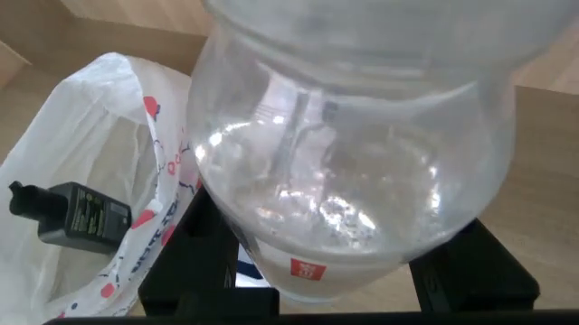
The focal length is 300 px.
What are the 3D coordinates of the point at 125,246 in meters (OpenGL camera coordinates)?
(-0.170, -0.088, -0.307)

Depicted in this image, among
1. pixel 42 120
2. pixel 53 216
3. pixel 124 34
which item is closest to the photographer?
pixel 53 216

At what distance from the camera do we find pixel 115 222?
37.6 centimetres

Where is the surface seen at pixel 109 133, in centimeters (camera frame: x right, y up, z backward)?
(-26.5, 4.3, -43.8)

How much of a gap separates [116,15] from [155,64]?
0.363m

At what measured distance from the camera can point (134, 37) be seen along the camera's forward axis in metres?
0.602

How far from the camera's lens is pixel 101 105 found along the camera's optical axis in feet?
1.381

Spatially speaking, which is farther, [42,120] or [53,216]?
[42,120]

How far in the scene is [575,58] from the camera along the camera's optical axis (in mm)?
327

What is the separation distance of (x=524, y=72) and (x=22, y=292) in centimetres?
66.4

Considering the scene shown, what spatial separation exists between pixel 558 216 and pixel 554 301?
89 mm

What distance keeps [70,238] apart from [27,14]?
0.532m

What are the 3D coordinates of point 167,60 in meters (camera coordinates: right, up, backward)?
(-0.224, 0.191, -0.550)

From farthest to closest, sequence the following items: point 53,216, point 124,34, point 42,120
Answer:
point 124,34
point 42,120
point 53,216

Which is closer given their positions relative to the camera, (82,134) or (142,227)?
(142,227)

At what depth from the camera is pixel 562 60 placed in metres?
0.334

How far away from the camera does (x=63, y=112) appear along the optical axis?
15.28 inches

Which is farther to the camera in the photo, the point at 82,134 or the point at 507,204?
the point at 82,134

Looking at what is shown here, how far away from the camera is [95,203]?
13.81 inches

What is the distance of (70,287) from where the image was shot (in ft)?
1.236

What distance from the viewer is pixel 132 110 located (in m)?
0.435

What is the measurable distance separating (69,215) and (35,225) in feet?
0.343

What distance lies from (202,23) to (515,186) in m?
0.529
